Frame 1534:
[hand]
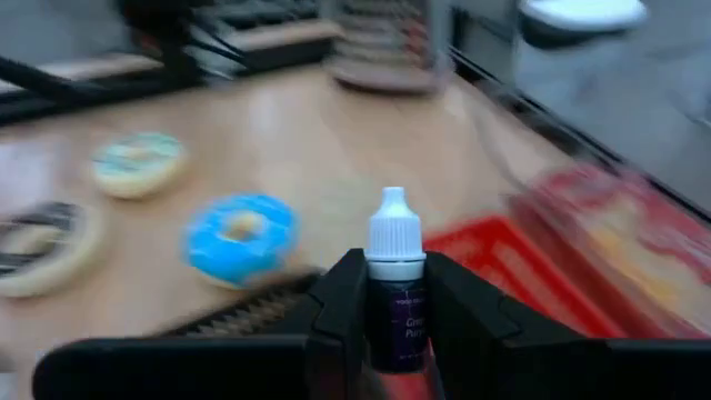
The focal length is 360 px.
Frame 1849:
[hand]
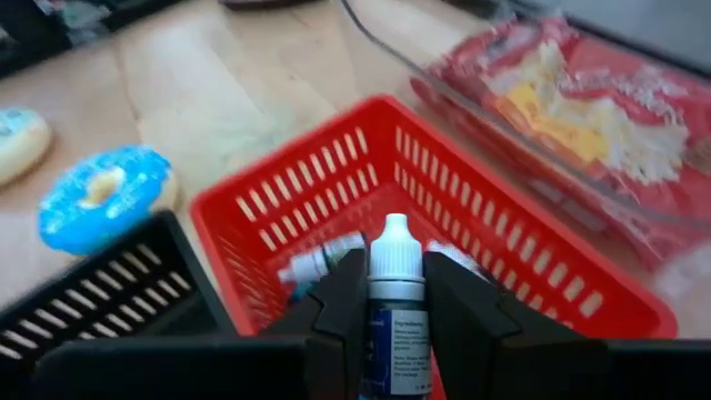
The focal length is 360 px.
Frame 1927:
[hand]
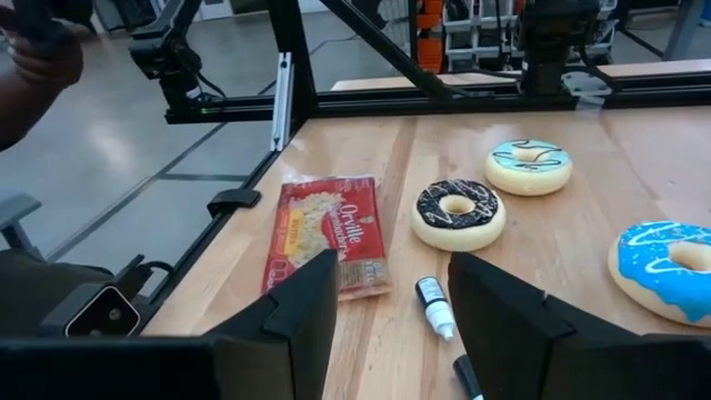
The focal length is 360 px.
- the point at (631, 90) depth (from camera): 485 millimetres
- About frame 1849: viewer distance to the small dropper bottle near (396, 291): 87 millimetres
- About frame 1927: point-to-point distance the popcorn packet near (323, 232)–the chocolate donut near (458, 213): 122 millimetres
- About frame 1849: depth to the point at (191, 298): 196 millimetres
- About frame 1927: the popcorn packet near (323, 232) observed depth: 335 millimetres
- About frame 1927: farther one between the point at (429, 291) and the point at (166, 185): the point at (166, 185)
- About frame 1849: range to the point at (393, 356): 82 millimetres
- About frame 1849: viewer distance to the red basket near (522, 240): 145 millimetres
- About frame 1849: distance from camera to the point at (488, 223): 158 millimetres
